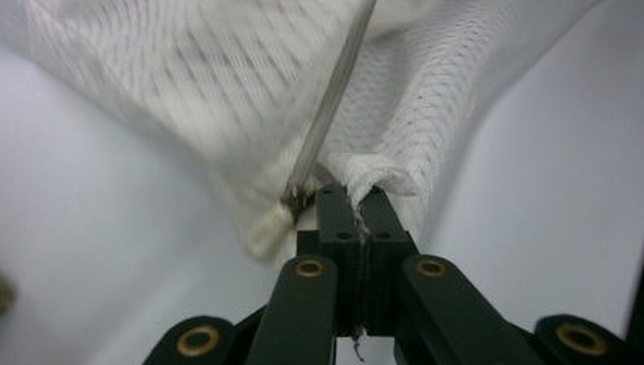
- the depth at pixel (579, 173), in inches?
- The depth is 7.1 in.
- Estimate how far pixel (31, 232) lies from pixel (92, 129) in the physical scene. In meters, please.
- About 0.058 m apart.
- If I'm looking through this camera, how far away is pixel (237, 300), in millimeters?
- It's 142 mm away.
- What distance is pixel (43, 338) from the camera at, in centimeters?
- 13.3 cm, roughly.
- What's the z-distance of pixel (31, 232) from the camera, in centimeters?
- The camera is 15.5 cm from pixel (31, 232).
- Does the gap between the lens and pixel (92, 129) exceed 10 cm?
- Yes
